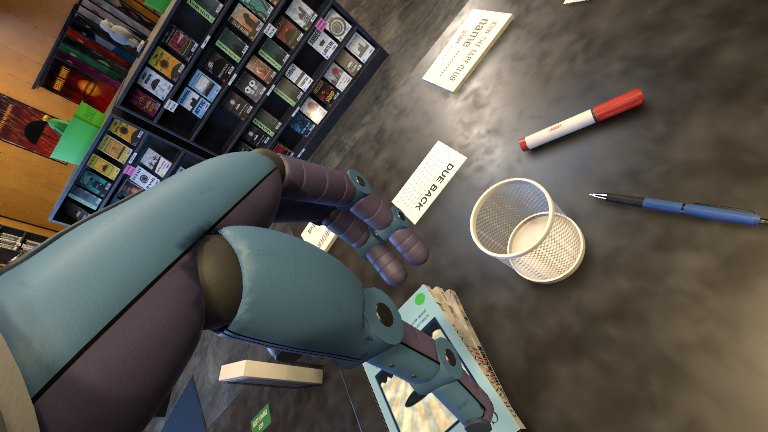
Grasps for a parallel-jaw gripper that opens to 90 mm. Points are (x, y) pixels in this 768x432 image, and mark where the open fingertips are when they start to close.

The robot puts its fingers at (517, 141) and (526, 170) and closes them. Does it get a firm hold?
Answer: No

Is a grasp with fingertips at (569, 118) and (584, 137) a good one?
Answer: Yes

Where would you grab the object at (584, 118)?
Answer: [[577, 110], [583, 141]]

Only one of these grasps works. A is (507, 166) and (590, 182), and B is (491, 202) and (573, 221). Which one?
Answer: B

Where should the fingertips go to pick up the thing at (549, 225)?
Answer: [[490, 259], [553, 194]]

